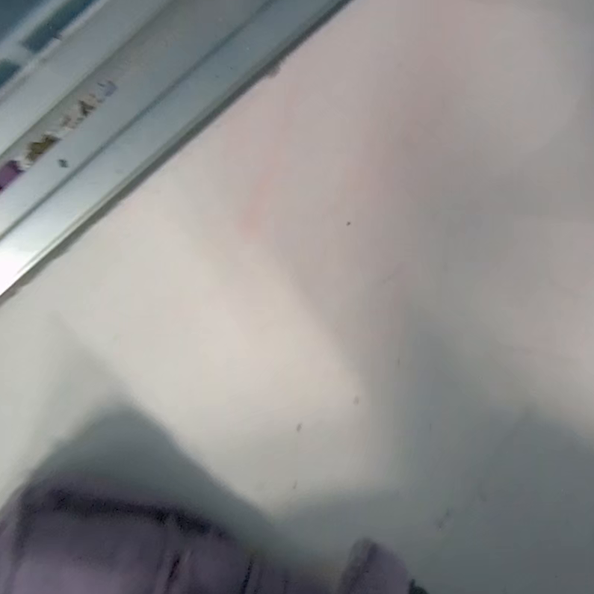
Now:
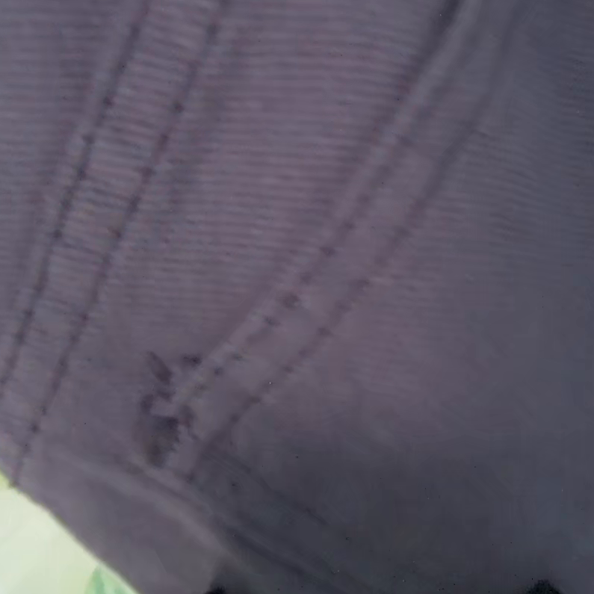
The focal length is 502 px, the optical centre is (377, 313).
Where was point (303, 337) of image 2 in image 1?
out of view
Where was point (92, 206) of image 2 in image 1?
out of view
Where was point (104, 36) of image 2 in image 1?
out of view
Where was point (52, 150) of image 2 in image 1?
out of view
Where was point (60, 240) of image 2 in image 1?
out of view
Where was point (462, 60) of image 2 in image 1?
out of view
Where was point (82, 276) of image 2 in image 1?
out of view
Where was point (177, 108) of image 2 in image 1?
out of view
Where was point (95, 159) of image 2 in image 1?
out of view
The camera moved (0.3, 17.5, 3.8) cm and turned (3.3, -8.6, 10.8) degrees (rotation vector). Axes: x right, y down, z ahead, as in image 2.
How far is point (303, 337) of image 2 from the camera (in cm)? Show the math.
Match in image 1: out of view, so can't triangulate
Depth by eye ≈ 8.7 cm
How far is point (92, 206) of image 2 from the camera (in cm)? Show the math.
Match in image 1: out of view, so can't triangulate
Depth by eye ≈ 8.4 cm
